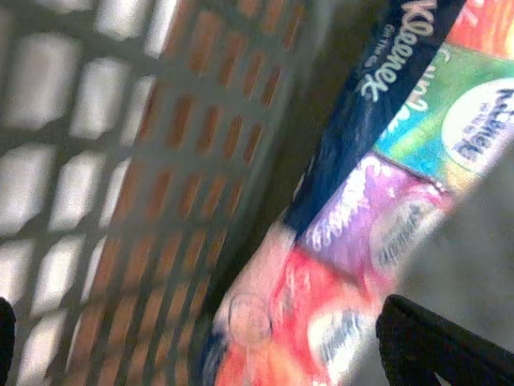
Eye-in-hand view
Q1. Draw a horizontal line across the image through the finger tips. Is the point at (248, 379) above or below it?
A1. below

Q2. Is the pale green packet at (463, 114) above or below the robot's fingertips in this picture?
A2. above

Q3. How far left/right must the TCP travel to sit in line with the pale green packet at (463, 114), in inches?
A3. 3.9 in right

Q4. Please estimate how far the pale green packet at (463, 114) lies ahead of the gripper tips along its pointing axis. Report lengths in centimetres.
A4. 6.4 cm

